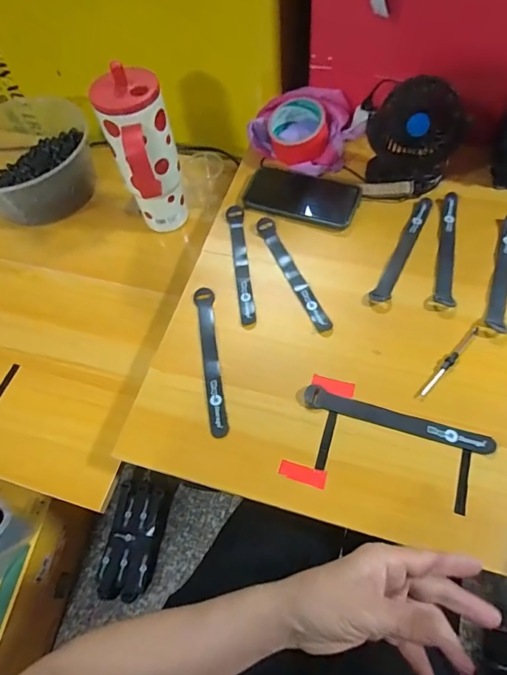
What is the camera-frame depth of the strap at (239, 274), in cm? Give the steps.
Opposite edges: (233, 206), (248, 327)
Real span across the view ≈ 16.7 cm
Span in pixels = √((248 − 233)² + (327 − 206)²) = 122 px
Focal length ≈ 420 px
Depth = focal length × real span / span in pixels = 420 × 16.7 / 122 = 57.5 cm
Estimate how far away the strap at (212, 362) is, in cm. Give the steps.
Opposite edges: (203, 287), (219, 439)
Real span across the view ≈ 18.4 cm
Span in pixels = √((219 − 203)² + (439 − 287)²) = 153 px
Depth = focal length × real span / span in pixels = 420 × 18.4 / 153 = 50.5 cm
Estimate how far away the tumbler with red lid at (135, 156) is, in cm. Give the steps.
Opposite edges: (113, 62), (179, 229)
Real span across the view ≈ 24.8 cm
Span in pixels = √((179 − 113)² + (229 − 62)²) = 180 px
Depth = focal length × real span / span in pixels = 420 × 24.8 / 180 = 57.9 cm
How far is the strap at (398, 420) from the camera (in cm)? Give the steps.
Opposite edges: (304, 394), (497, 446)
Real span across the view ≈ 21.5 cm
Span in pixels = √((497 − 304)² + (446 − 394)²) = 200 px
Depth = focal length × real span / span in pixels = 420 × 21.5 / 200 = 45.1 cm
